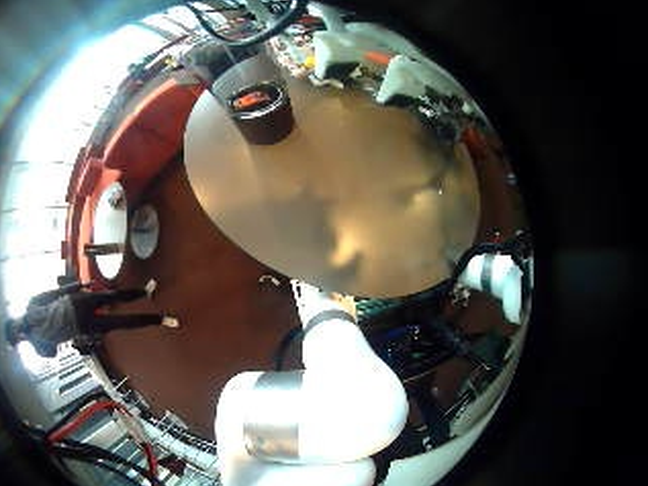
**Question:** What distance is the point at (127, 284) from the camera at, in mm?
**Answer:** 825 millimeters

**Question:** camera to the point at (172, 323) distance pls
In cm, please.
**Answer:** 85.9 centimeters

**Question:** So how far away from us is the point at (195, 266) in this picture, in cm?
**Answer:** 102.4 centimeters

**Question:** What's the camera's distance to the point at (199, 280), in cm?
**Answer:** 102.2 centimeters

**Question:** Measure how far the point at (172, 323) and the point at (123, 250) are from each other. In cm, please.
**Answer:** 90.5 centimeters

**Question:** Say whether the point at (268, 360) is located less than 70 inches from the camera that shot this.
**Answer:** yes

